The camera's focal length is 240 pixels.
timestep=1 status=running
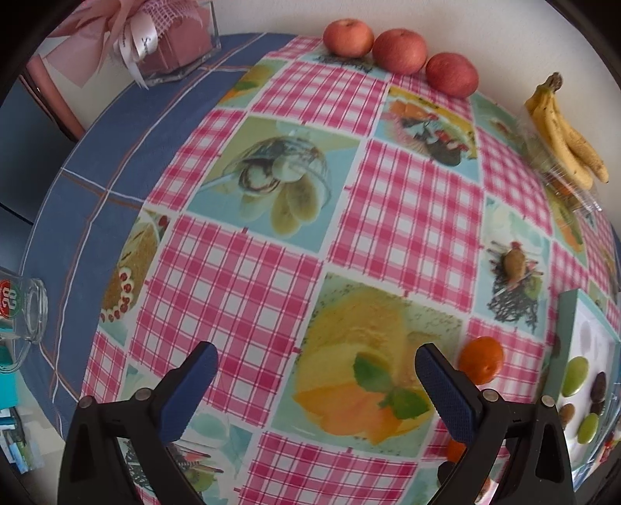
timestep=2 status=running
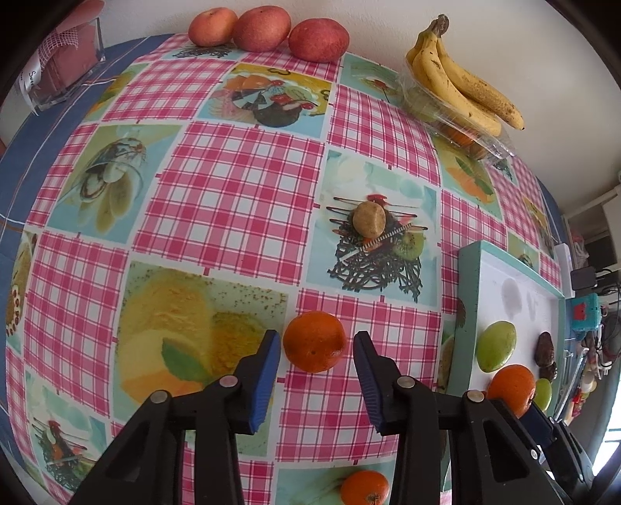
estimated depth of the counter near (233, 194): 6.2 inches
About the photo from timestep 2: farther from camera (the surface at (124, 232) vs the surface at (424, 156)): the surface at (424, 156)
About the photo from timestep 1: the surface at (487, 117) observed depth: 8.7 inches
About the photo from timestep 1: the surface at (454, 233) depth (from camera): 6.7 inches
